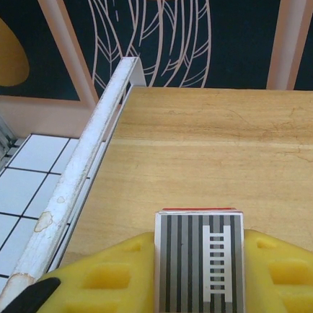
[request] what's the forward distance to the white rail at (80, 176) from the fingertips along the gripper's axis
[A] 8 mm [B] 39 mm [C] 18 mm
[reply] [B] 39 mm
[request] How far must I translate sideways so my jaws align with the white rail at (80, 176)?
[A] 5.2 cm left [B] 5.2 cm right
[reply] [A] 5.2 cm left
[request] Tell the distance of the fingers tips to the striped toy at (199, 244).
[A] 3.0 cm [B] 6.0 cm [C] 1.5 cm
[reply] [C] 1.5 cm
